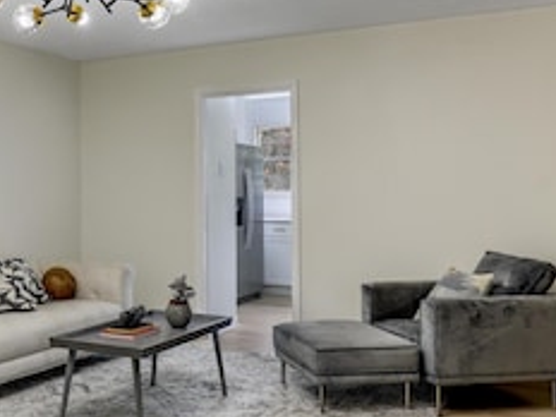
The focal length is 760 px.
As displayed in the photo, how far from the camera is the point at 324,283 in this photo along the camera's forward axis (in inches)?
232

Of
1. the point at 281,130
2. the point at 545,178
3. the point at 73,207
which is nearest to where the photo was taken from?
the point at 545,178

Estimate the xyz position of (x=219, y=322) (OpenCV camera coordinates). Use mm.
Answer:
(-349, 639, 4326)

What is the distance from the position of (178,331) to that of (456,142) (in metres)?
2.57

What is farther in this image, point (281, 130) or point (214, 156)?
point (281, 130)

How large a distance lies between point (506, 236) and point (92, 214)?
3277 mm

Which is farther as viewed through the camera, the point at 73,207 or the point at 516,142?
the point at 73,207

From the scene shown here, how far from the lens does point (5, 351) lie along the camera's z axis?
4109 mm

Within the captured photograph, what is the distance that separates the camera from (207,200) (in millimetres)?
6335

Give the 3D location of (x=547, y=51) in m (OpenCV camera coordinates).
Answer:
(1.66, -1.02, 5.37)

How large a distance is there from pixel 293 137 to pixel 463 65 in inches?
49.8

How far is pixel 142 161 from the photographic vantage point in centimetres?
638

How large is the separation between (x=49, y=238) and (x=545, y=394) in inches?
146

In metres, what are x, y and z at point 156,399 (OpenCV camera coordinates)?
(-0.69, 1.07, 4.26)

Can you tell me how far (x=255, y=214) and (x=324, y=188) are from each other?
2.75m

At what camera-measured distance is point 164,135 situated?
631cm

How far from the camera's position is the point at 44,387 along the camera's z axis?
4441 millimetres

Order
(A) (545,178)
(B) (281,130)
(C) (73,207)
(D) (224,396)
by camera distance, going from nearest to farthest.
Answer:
(D) (224,396) → (A) (545,178) → (C) (73,207) → (B) (281,130)

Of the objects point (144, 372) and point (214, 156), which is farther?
point (214, 156)

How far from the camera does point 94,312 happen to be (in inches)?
195

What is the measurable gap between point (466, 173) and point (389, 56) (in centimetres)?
98

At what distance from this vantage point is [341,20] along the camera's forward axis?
17.9 feet

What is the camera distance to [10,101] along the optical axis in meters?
5.64
